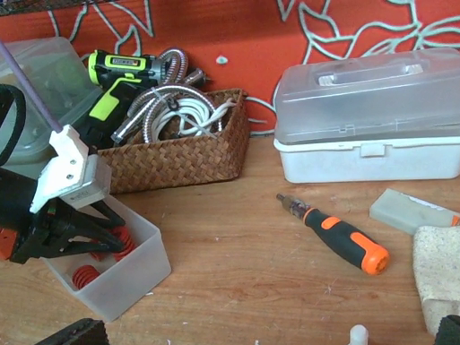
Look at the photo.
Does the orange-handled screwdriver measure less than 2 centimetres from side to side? Nope
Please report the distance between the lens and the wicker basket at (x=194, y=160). 52.3 centimetres
